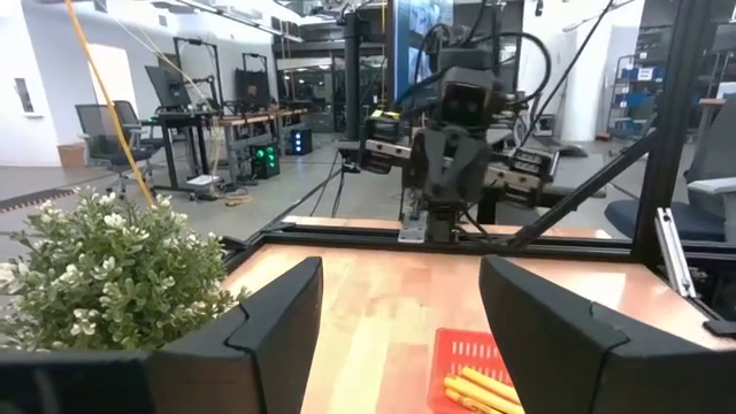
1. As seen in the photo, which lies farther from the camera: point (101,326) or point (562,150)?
Point (562,150).
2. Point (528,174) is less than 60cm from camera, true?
Yes.
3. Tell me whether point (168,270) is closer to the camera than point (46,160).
Yes.
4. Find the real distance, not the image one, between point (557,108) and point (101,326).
About 564.9cm.
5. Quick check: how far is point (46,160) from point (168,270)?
About 646.7cm.
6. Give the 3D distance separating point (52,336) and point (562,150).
About 144.4cm.
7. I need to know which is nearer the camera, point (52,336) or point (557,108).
Point (52,336).
